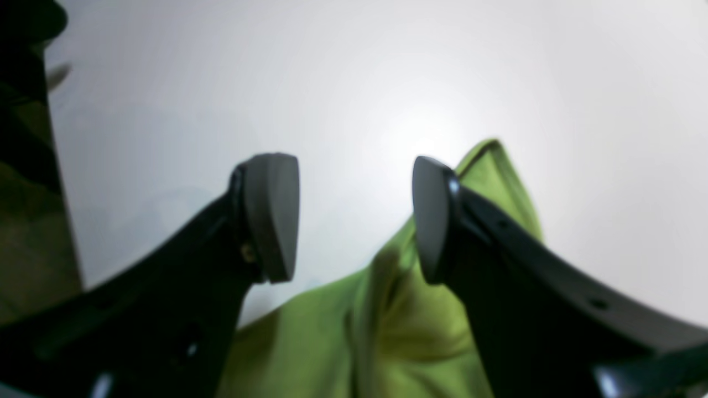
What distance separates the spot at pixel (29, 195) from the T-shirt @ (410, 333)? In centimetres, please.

I'd say 138.4 cm.

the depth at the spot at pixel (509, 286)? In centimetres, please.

6.6 cm from the camera.

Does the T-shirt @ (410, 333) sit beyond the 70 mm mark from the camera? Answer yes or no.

Yes

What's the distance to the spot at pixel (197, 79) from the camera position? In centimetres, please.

23.8 cm or so.

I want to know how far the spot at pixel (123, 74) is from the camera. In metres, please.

Close to 0.240 m.

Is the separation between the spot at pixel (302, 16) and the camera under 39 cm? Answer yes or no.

Yes

